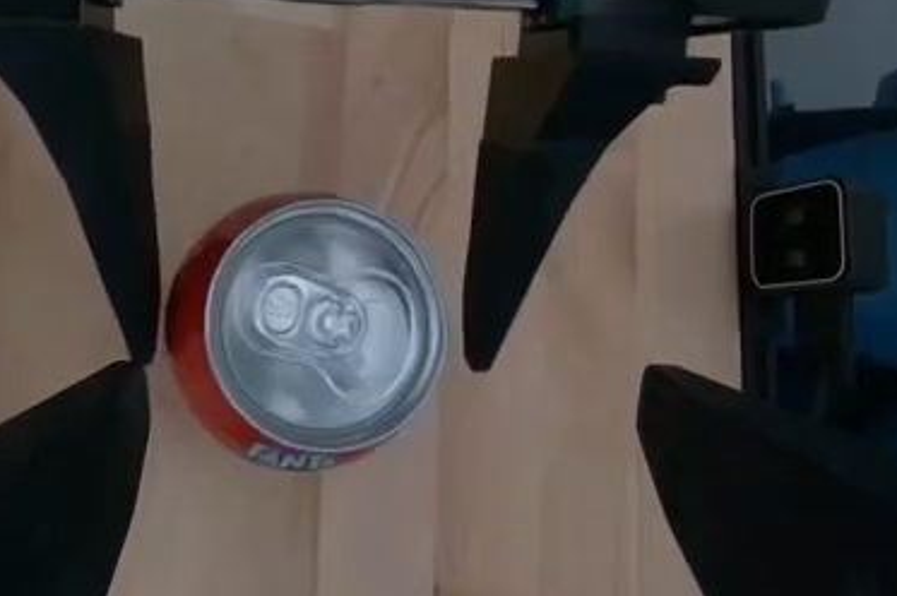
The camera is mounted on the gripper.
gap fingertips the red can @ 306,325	6.1 centimeters.
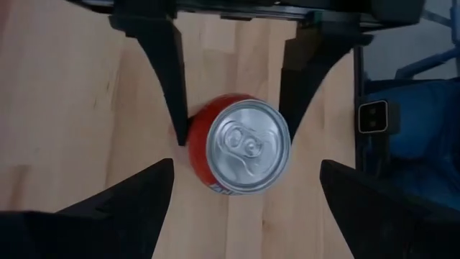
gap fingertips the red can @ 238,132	3.0 centimeters.
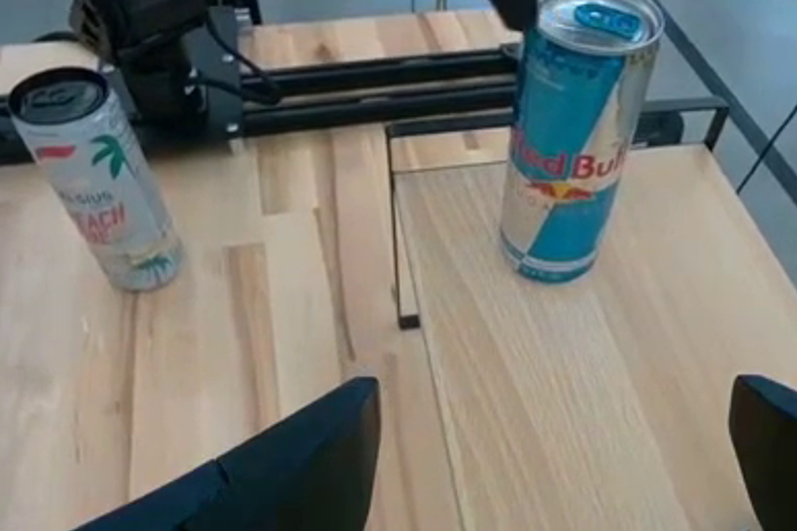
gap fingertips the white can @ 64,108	39.8 centimeters.
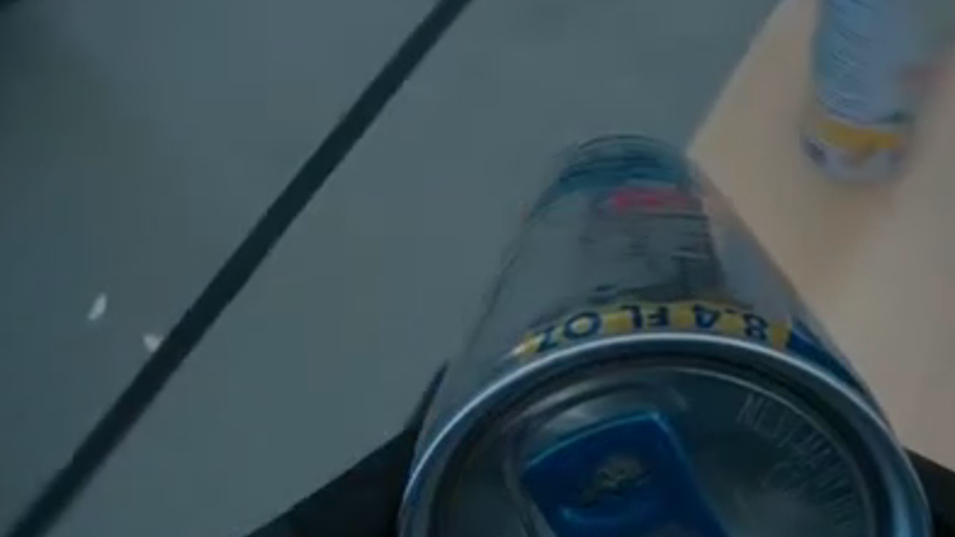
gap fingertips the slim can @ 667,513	3.5 centimeters.
